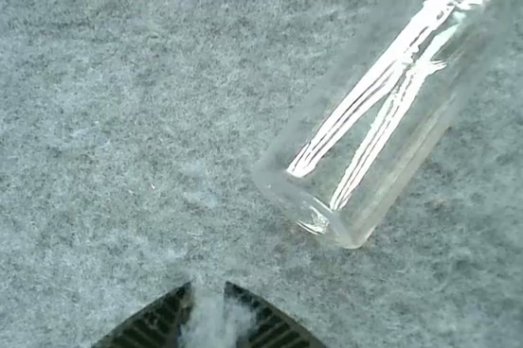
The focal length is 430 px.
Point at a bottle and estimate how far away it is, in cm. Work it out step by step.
Position in the image: (362, 132)
Edge pixels: (338, 61), (440, 137)
Size in the image = √((440 − 338)² + (137 − 61)²) = 127 px
True size ≈ 4.7 cm
Distance from the camera = focal length × true size ÷ size in the image = 430 × 4.7 ÷ 127 = 15.9 cm
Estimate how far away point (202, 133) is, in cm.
17.0
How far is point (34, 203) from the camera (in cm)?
17.6
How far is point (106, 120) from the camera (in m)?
0.179
